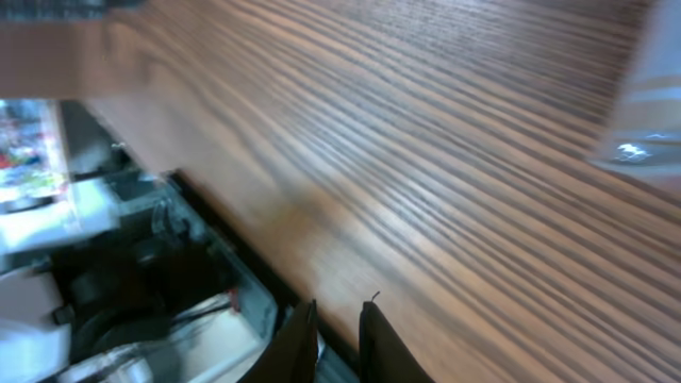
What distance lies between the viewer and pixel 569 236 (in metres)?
0.156

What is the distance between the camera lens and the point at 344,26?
0.691ft

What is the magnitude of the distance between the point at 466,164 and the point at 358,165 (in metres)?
0.074

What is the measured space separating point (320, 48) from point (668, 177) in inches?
7.48

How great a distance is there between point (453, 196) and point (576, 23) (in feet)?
0.306

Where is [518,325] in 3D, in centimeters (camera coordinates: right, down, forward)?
(9.7, 7.2, 18.2)

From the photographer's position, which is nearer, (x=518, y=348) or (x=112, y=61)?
(x=518, y=348)

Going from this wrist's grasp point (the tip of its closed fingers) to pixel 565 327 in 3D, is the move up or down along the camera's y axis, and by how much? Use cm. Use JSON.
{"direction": "down", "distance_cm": 3.2}

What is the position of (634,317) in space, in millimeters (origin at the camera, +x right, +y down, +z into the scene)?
(128, 55, 147)

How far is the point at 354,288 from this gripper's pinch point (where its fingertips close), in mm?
174

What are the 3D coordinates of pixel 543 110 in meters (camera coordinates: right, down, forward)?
(0.091, -0.035, 0.151)

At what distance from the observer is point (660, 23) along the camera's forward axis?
12.1 centimetres

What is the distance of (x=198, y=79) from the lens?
1.129ft

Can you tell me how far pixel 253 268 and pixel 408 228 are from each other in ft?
0.572

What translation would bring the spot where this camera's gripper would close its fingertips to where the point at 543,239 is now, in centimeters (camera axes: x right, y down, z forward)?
(9.9, -1.1, 6.9)

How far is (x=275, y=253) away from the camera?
0.329 m

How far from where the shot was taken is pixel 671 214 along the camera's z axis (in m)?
0.131

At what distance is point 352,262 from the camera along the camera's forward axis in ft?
0.848

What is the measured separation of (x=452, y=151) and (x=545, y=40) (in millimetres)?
64

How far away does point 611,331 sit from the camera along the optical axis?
0.505 ft

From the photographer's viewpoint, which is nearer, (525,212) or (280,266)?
(525,212)

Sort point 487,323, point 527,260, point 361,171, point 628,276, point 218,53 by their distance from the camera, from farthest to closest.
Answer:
point 218,53
point 361,171
point 487,323
point 527,260
point 628,276

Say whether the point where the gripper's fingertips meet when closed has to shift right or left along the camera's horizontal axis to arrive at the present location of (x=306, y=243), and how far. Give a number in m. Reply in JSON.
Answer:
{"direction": "left", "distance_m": 0.025}

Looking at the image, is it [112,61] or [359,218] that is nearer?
[359,218]

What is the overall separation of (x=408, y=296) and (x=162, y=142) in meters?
0.376

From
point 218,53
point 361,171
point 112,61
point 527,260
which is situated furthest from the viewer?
point 112,61

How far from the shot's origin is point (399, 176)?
0.211 meters
